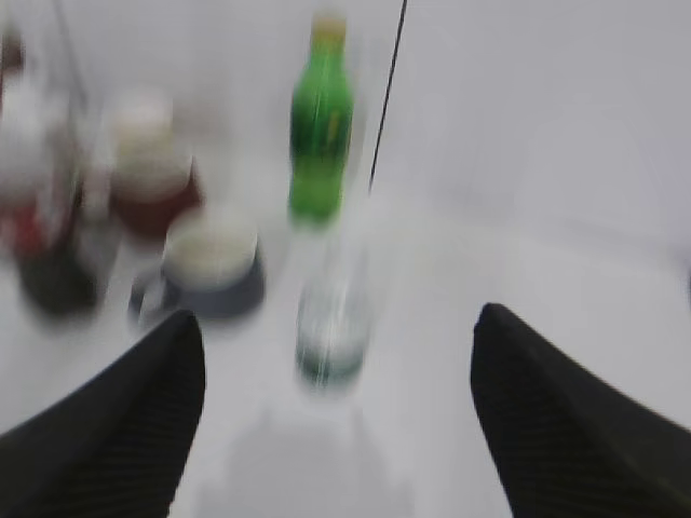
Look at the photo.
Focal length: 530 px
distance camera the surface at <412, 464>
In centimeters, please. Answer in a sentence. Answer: The surface at <412, 464> has a depth from the camera of 41.3 centimeters.
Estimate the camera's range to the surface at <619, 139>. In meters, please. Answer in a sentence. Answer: The range from the camera to the surface at <619, 139> is 0.541 meters.
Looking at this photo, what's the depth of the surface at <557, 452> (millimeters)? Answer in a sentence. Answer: The depth of the surface at <557, 452> is 82 millimeters.
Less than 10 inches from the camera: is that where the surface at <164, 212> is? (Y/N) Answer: N
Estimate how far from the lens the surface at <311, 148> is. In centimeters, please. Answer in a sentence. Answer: The surface at <311, 148> is at a depth of 50.7 centimeters.
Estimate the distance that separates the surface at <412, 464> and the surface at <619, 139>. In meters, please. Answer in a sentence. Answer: Measured in 3D, the distance from the surface at <412, 464> to the surface at <619, 139> is 0.377 meters.
